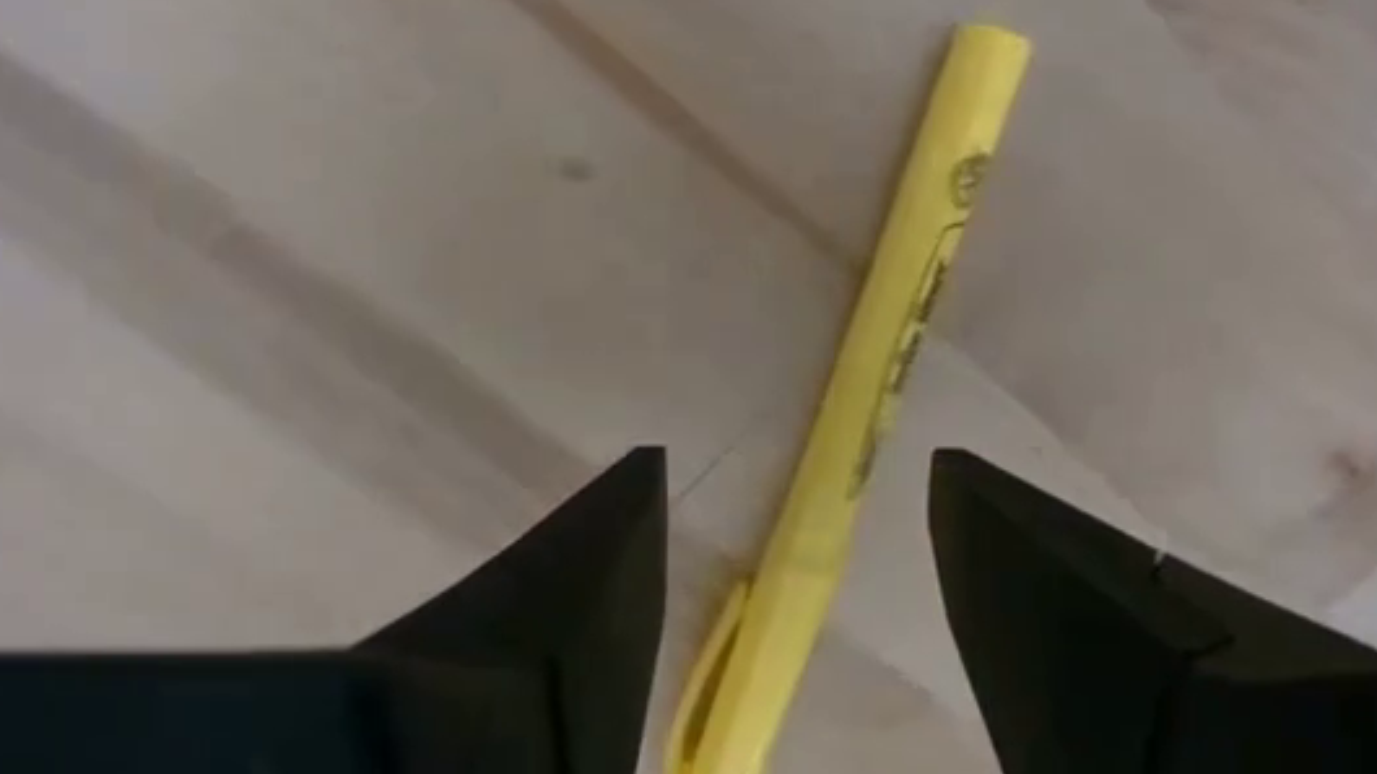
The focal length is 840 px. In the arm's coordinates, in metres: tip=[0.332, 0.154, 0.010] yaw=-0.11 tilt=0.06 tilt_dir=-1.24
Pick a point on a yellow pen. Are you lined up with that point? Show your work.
Yellow pen: at (879, 396)
Going straight down, the gripper lands at: (782, 422)
Offset right in the image ~ 0.011 m
Offset up in the image ~ 0.008 m
Image right, in the arm's axes = (cos(yaw), sin(yaw)) = (cos(-0.11), sin(-0.11)) = (0.994, -0.110)
Image up, in the arm's axes = (-sin(yaw), cos(yaw)) = (0.110, 0.994)
Move = offset right * image right + offset up * image up = 0.011 * (0.994, -0.110) + 0.008 * (0.110, 0.994) = (0.012, 0.007) m
New position = tip + move = (0.332, 0.154) + (0.012, 0.007) = (0.344, 0.161) m
Distance to move = sqrt(0.012**2 + 0.007**2) = 0.014 m
Lined up (within 0.02 m)? 0.014 < 0.02, so yes
